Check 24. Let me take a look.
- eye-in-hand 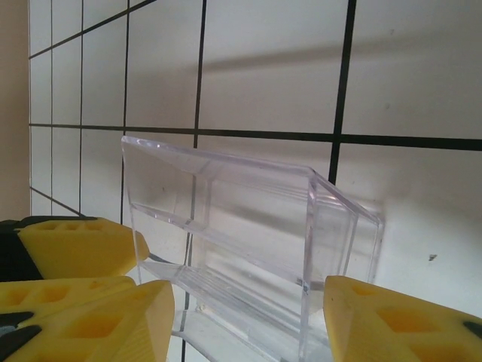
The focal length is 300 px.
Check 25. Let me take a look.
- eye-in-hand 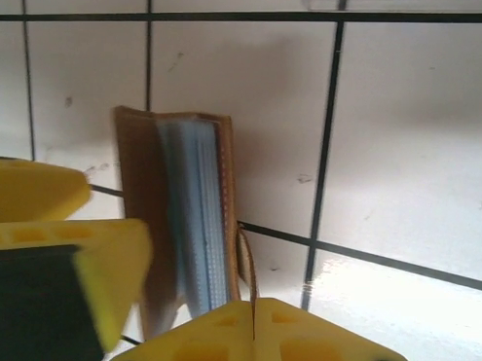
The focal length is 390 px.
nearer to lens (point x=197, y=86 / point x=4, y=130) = point x=197, y=86
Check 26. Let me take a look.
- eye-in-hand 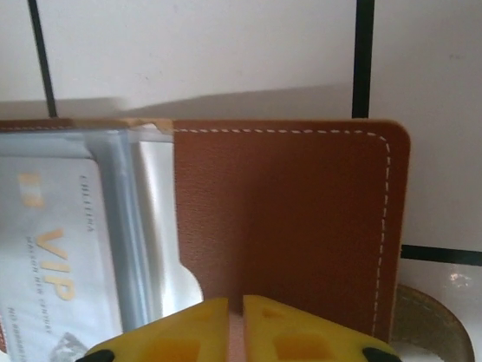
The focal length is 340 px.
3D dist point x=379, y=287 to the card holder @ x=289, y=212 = 2.8cm
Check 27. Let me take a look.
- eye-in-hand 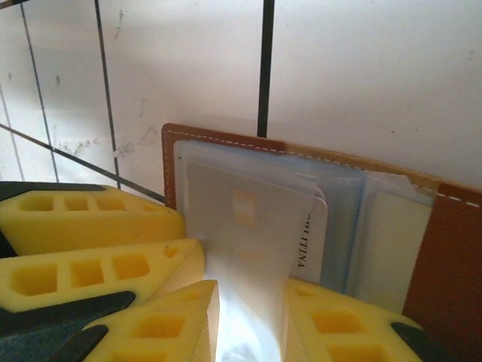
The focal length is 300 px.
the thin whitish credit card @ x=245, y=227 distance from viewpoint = 9.4cm
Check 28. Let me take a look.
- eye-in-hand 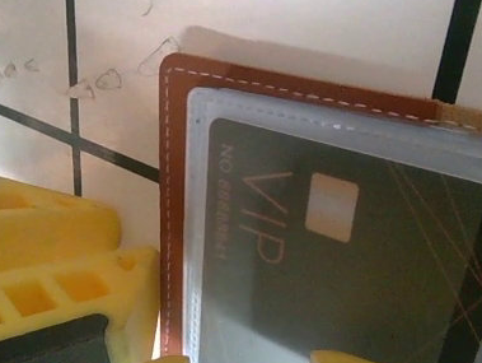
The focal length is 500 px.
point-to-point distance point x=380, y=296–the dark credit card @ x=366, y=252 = 0.8cm
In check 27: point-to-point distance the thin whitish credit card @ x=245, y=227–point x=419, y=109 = 5.7cm
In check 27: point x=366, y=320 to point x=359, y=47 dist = 6.4cm
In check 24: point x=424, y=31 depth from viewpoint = 11.1cm
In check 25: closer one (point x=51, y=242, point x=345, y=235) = point x=51, y=242
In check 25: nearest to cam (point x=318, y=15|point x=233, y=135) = point x=318, y=15
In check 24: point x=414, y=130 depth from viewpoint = 11.5cm
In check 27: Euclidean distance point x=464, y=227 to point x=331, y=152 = 3.6cm
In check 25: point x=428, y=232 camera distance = 15.6cm
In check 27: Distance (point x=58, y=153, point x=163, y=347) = 21.4cm
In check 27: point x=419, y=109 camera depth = 6.8cm
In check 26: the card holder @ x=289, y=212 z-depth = 8.4cm
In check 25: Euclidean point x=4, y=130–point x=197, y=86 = 16.7cm
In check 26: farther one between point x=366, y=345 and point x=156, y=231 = point x=156, y=231
